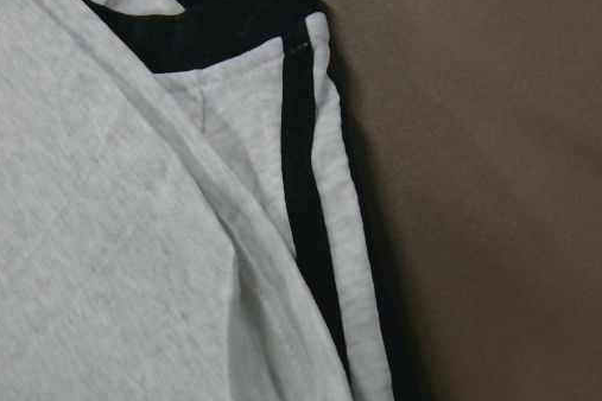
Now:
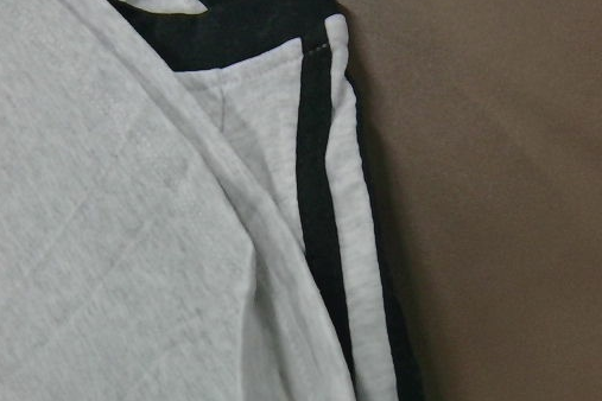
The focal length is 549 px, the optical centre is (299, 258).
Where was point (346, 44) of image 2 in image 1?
[327, 42]
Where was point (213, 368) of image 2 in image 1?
[196, 375]
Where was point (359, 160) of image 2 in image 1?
[345, 159]
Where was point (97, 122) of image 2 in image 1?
[77, 126]
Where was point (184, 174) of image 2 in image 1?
[164, 177]
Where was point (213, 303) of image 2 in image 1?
[196, 307]
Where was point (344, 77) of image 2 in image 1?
[327, 75]
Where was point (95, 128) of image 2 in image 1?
[75, 132]
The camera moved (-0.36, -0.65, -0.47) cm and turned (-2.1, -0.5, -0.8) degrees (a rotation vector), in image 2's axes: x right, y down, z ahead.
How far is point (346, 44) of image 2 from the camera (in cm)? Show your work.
Same point in image 1: (327, 42)
Lens distortion: small
Without the rotation = (327, 42) rotated by (2.1, 0.5, 0.8) degrees = (335, 19)
Parallax in y = 19 − 44 = -25 px
Pixels from centre = 19 − 258 = -239 px
Depth = (focal length × move down − pixels from centre × move ahead) / parallax = (549 × (-0.65) − (-239) × (-0.47)) / (-25) = (-356.85 − 112.33) / (-25) = -469.18 / (-25) = 18.8 cm
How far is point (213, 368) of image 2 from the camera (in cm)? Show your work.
Same point in image 1: (196, 375)
Lens distortion: small
Without the rotation = (196, 375) rotated by (2.1, 0.5, 0.8) degrees = (200, 353)
Parallax in y = 353 − 368 = -15 px
Pixels from centre = 353 − 258 = 95 px
Depth = (focal length × move down − pixels from centre × move ahead) / parallax = (549 × (-0.65) − 95 × (-0.47)) / (-15) = (-356.85 − (-44.65)) / (-15) = -312.2 / (-15) = 20.8 cm
